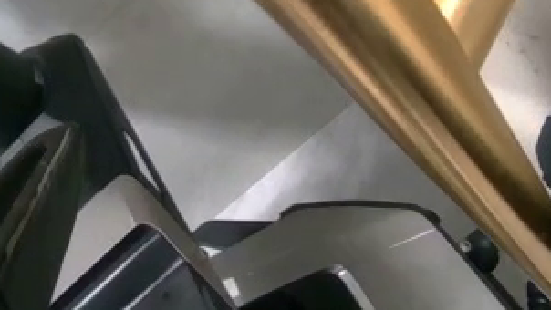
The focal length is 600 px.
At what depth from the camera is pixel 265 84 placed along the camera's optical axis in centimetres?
87.7

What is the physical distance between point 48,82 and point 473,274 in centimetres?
40.5

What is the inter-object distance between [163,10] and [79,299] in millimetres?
427

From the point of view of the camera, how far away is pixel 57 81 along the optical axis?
50.6 centimetres

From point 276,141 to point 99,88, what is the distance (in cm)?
50.6

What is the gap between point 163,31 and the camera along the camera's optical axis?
2.478 ft

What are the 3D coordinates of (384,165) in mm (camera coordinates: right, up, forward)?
(160, -15, 880)

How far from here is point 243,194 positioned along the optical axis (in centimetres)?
105.2

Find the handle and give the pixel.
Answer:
(420, 101)

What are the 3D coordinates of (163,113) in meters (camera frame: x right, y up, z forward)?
(-0.161, 0.059, 0.855)

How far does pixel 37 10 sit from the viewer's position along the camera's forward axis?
0.675 meters

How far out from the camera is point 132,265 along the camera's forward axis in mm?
405

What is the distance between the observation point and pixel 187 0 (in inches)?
28.81

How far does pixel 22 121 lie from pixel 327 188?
54.9cm

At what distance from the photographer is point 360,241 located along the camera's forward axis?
0.590 metres
